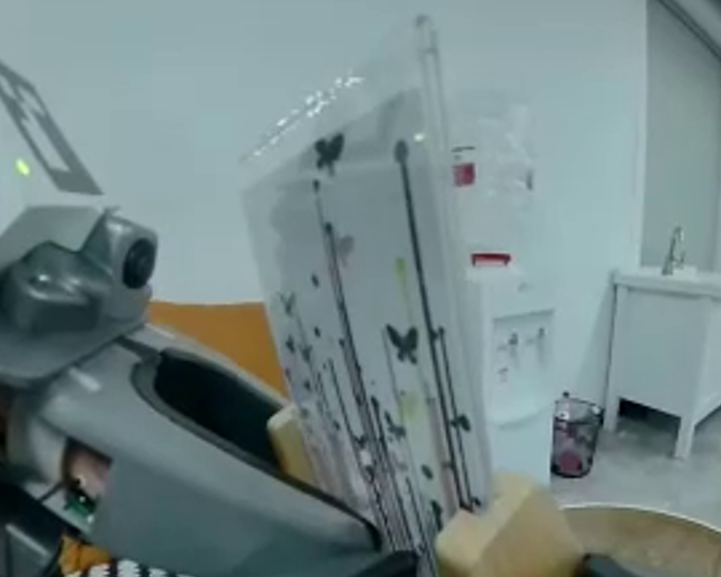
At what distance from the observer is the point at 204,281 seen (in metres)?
0.973

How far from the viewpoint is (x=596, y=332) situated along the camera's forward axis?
5.086 feet

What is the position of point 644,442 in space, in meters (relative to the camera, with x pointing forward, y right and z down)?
(1.409, 1.252, 0.680)

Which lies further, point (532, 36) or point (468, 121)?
point (532, 36)

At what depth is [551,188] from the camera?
1.363 meters

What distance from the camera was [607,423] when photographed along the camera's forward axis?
5.252 feet

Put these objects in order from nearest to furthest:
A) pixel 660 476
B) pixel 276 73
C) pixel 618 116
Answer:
pixel 276 73 < pixel 660 476 < pixel 618 116

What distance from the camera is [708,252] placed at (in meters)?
2.334

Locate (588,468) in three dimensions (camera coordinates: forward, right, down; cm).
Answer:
(127.3, 85.4, 69.5)

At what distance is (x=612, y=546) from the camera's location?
0.533 metres

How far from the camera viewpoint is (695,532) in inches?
17.04

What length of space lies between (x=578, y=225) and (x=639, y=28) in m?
1.137

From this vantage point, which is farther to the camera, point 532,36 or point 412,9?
point 532,36

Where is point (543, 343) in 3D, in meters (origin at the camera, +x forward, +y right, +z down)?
(1.012, 0.492, 0.142)

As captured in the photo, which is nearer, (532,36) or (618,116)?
(532,36)

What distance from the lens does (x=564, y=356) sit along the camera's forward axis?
147.6 centimetres

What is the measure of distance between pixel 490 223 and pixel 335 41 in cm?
62.6

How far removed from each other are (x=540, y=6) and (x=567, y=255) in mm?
956

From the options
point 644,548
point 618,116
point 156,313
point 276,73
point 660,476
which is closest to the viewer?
point 644,548

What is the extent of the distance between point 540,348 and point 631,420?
1172 millimetres

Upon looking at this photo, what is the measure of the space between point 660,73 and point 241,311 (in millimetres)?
2522

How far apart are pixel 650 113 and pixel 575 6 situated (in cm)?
90.1

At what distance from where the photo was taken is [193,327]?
893 mm
